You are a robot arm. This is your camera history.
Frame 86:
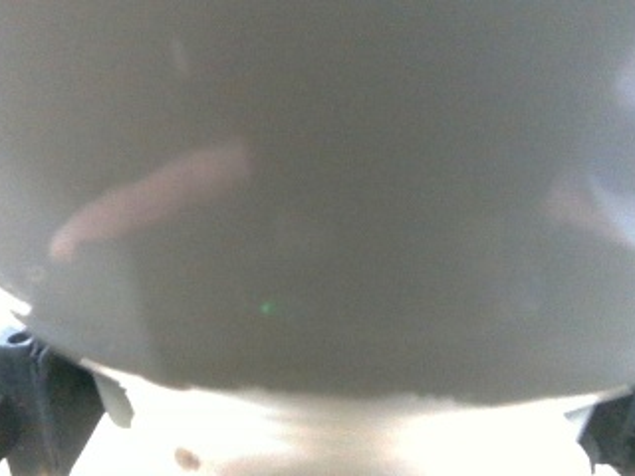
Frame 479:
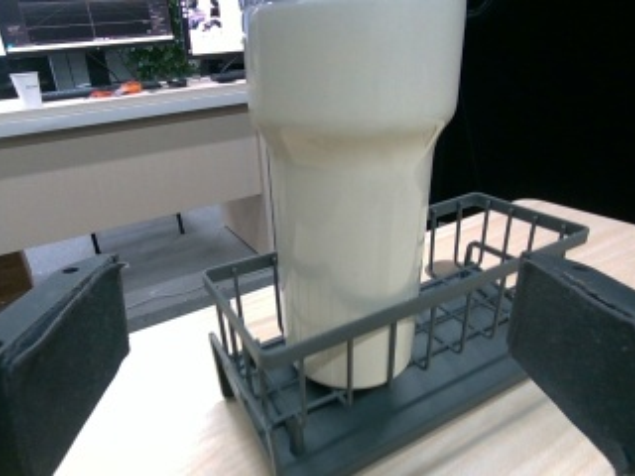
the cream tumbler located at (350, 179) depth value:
7.4 in
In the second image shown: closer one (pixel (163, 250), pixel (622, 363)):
pixel (622, 363)
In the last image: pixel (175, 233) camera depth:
85.4 in
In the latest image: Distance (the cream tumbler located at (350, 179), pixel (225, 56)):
71.3 in
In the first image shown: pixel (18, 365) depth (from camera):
2.8 in
